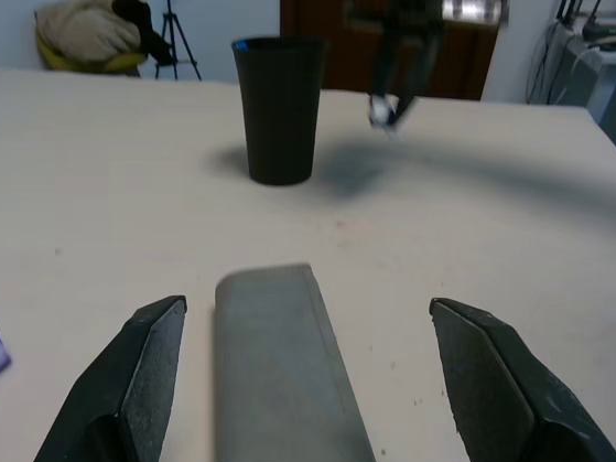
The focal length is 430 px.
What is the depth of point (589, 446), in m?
0.067
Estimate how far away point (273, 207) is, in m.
0.360
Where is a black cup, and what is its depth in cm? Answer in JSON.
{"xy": [280, 71], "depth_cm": 32.6}
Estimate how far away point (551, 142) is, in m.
0.472
